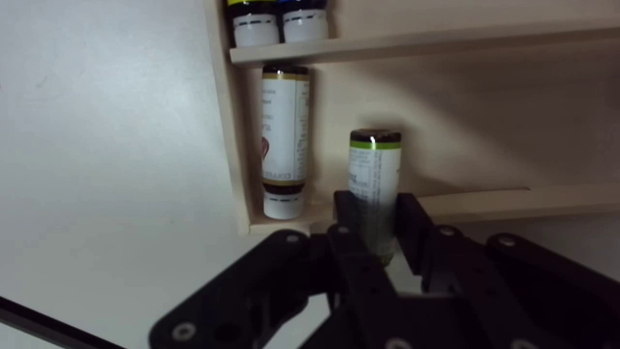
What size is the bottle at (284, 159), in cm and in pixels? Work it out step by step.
True size ≈ 8.0 cm
Endpoints: (284, 219), (285, 66)
Size in pixels = √((285 − 284)² + (219 − 66)²) = 153 px
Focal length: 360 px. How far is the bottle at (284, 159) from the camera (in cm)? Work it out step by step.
Distance from the camera = focal length × true size ÷ size in pixels = 360 × 8.0 ÷ 153 = 18.8 cm
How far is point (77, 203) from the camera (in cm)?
21.2
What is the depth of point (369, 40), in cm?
16.8
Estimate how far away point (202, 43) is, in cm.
19.0
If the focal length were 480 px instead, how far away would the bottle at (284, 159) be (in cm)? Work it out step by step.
Distance from the camera = focal length × true size ÷ size in pixels = 480 × 8.0 ÷ 153 = 25.1 cm
